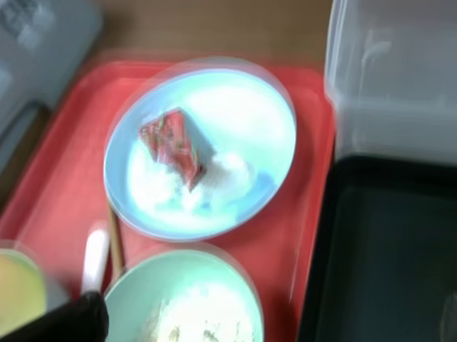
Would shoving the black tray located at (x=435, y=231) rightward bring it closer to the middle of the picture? no
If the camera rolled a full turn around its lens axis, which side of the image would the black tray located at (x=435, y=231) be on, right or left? right
